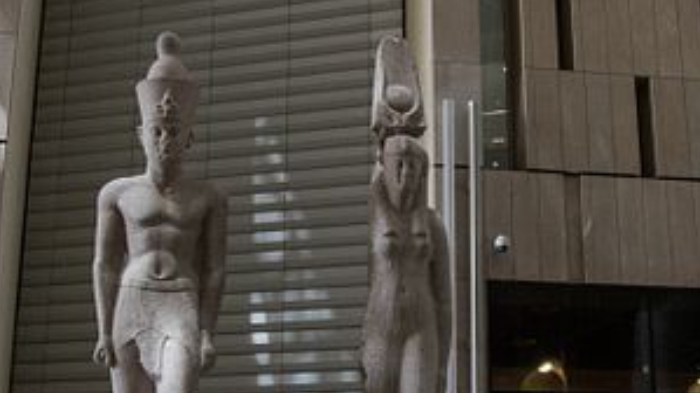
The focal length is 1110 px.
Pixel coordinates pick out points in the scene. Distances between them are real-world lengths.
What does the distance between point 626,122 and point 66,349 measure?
24.4 ft

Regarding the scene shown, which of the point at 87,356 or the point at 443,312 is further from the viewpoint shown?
the point at 87,356

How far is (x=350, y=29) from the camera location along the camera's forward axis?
14810mm

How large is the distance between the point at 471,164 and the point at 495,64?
2.39 metres

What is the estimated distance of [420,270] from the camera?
755 cm

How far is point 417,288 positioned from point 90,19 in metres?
9.35

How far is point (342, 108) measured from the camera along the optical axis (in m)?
14.4

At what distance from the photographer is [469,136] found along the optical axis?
1318 cm

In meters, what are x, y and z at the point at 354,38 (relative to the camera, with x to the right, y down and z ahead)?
(0.04, -2.03, 14.72)

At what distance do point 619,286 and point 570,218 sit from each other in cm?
99

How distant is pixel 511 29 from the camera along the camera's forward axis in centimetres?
1455

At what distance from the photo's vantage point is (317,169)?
46.2 feet

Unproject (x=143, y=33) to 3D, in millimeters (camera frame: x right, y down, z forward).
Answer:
(-2802, -2193, 15129)

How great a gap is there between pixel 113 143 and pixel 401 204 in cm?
777

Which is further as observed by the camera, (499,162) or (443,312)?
(499,162)

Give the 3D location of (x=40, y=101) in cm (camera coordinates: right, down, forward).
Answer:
(-420, -128, 1497)

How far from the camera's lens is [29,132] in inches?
568

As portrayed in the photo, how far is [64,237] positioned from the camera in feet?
46.1

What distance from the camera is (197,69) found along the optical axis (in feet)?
48.7

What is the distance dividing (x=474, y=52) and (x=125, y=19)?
4857mm
